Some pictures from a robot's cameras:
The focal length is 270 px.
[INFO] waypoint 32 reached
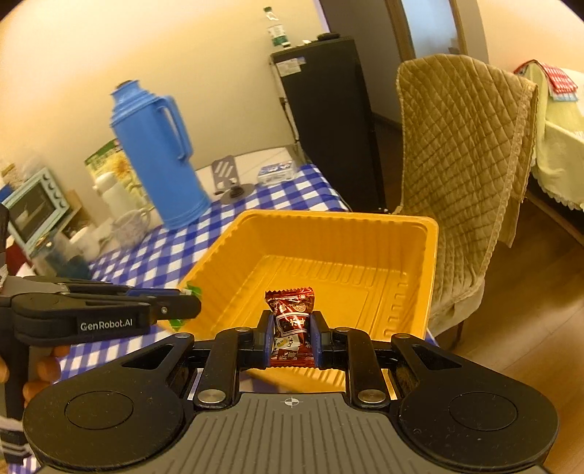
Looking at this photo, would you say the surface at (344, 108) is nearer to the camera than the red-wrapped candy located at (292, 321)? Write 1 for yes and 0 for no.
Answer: 0
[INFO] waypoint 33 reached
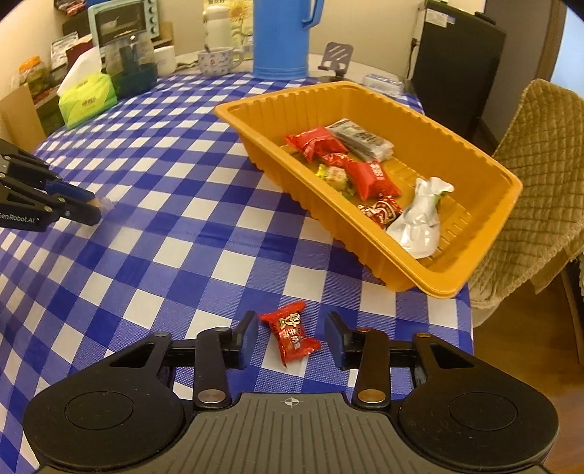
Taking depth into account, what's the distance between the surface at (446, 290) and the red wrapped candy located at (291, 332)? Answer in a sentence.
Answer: Measured in 3D, the distance from the surface at (446, 290) to the red wrapped candy located at (291, 332) is 9.3 centimeters.
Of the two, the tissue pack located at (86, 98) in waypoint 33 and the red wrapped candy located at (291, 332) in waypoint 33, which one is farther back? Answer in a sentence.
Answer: Of the tissue pack located at (86, 98) in waypoint 33 and the red wrapped candy located at (291, 332) in waypoint 33, the one with the larger depth is the tissue pack.
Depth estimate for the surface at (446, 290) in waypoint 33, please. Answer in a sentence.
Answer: The distance between the lens and the surface at (446, 290) in waypoint 33 is 12.8 centimeters.
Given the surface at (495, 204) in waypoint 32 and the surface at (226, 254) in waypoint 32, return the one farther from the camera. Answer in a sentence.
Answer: Comparing how far the surface at (495, 204) in waypoint 32 and the surface at (226, 254) in waypoint 32 are from the camera, the farther is the surface at (495, 204) in waypoint 32.
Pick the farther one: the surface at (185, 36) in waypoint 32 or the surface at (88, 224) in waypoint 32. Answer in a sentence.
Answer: Between the surface at (185, 36) in waypoint 32 and the surface at (88, 224) in waypoint 32, the object deeper in the scene is the surface at (88, 224) in waypoint 32.
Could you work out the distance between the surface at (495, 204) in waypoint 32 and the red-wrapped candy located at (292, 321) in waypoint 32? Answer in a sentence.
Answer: Going straight from the surface at (495, 204) in waypoint 32 to the red-wrapped candy located at (292, 321) in waypoint 32 covers 60.1 centimeters.
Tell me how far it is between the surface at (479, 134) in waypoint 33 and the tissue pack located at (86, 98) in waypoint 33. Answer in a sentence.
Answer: A string stretched from the surface at (479, 134) in waypoint 33 to the tissue pack located at (86, 98) in waypoint 33 would measure 325.8 centimeters.
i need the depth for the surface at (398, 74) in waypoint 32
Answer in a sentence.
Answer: The surface at (398, 74) in waypoint 32 appears at a camera distance of 61.8 centimeters.
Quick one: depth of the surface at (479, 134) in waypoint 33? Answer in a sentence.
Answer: Measured from the camera, the surface at (479, 134) in waypoint 33 is 225.0 centimeters away.
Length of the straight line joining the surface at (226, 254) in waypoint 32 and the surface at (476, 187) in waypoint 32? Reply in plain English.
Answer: Straight-line distance, the surface at (226, 254) in waypoint 32 to the surface at (476, 187) in waypoint 32: 58.8 centimeters.
